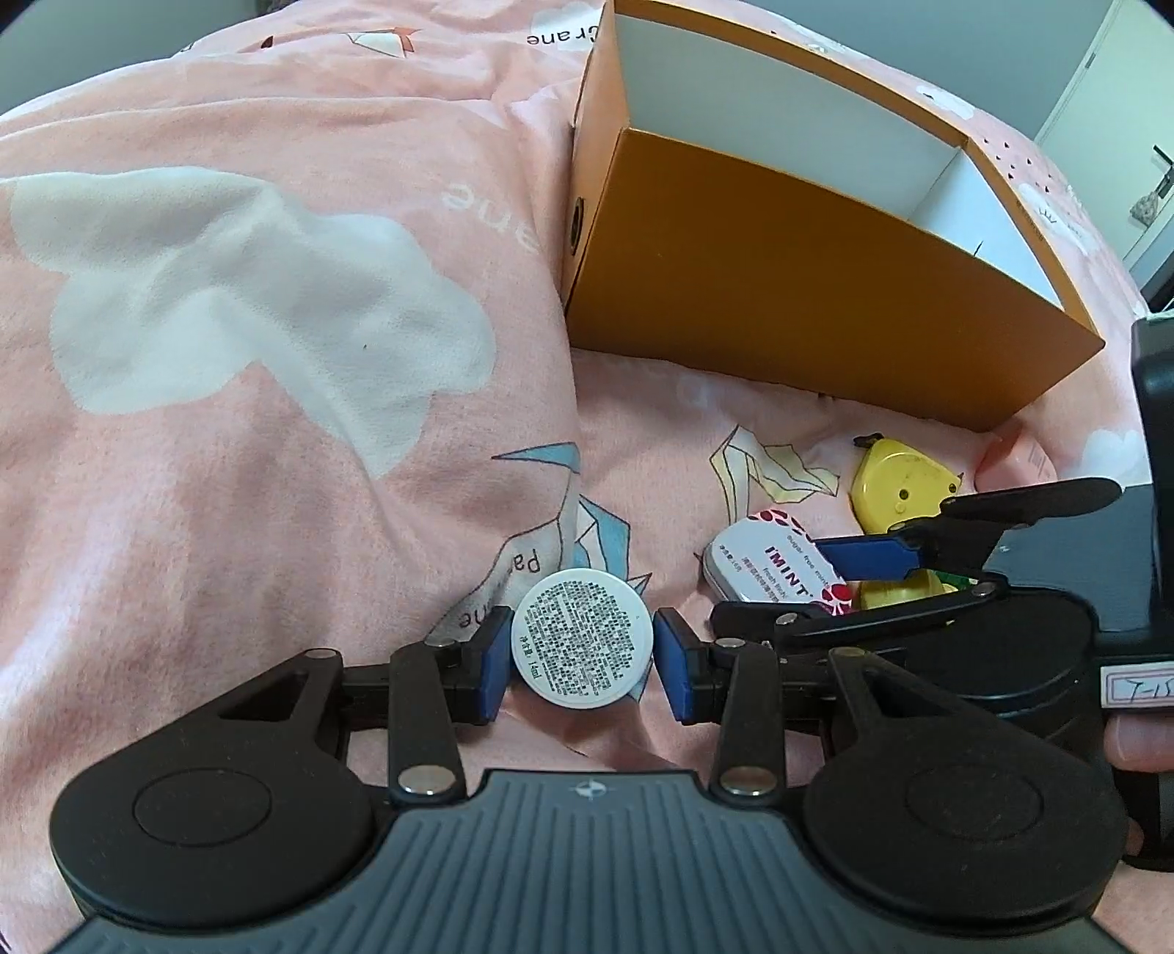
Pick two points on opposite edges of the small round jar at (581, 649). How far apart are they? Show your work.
True size ≈ 3.7 cm
Edge pixels: (579, 709), (585, 568)
Apparent size = √((585 − 579)² + (709 − 568)²) = 141 px
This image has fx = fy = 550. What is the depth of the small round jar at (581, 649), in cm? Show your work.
Depth = focal length × true size ÷ apparent size = 550 × 3.7 ÷ 141 = 14.4 cm
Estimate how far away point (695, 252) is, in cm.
19.4
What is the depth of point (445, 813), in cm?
5.5
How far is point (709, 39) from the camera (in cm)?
25.9
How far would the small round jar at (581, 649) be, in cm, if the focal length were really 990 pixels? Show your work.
Depth = focal length × true size ÷ apparent size = 990 × 3.7 ÷ 141 = 26.0 cm
